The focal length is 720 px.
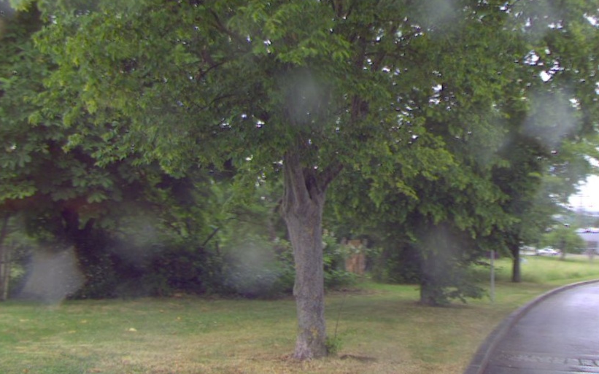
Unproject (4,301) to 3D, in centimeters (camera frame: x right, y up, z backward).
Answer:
(-475, -179, -1173)

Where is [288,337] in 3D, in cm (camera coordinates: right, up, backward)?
(-13, -171, -842)

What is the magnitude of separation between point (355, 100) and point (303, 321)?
99.4 inches

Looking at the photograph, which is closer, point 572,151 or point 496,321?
point 496,321

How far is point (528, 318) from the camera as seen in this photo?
43.2 feet

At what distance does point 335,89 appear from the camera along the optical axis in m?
7.62

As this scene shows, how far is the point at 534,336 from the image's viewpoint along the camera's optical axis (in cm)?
1069

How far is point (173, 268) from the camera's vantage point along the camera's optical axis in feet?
56.5

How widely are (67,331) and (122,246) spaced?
7.51 meters

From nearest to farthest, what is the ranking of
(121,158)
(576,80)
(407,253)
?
(576,80), (121,158), (407,253)

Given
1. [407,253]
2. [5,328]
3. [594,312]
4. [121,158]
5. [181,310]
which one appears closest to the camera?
[5,328]

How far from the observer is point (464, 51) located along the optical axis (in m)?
6.32

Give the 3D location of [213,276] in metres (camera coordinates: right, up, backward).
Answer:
(-2.06, -2.09, -17.29)

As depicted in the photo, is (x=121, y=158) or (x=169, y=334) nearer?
(x=169, y=334)

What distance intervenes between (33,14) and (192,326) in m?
4.17

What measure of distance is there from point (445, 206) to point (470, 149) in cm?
104

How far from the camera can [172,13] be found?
197 inches

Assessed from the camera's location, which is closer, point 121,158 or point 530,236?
point 121,158

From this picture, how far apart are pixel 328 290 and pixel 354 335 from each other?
8329 mm

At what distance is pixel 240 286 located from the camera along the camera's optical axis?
56.2ft

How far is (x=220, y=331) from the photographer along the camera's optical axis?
9.03 m

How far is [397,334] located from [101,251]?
819cm

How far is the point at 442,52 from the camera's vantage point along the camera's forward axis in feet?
20.6
